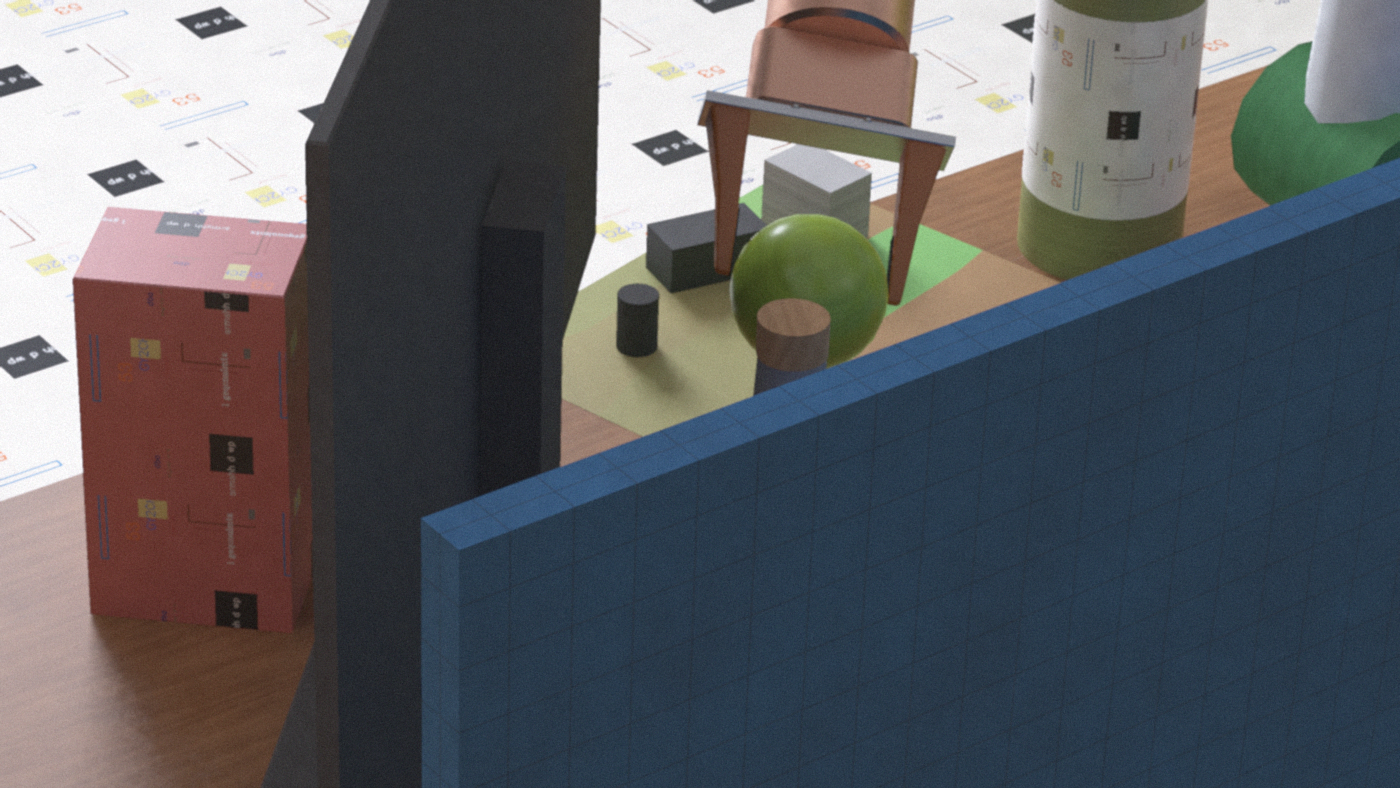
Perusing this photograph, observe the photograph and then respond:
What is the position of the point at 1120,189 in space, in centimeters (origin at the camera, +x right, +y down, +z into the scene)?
(21.8, -10.6, 217.4)

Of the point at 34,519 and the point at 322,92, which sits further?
the point at 322,92

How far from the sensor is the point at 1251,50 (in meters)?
4.45

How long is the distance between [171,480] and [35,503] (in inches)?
5.76

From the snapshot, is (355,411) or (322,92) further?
(322,92)

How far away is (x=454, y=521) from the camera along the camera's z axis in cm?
122.2

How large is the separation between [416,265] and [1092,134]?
701 mm

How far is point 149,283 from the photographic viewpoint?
1823 mm

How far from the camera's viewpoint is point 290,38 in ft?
14.44

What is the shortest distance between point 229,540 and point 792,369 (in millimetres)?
316

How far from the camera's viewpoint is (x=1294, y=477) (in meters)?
1.44

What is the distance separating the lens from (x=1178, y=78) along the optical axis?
7.058ft

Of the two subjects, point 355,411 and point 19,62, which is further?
point 19,62

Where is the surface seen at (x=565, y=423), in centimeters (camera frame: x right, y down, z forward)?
(-6.7, 1.5, 207.3)

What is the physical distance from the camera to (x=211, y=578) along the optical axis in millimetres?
1901

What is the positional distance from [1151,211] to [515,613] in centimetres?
100.7

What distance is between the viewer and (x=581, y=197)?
6.507 feet
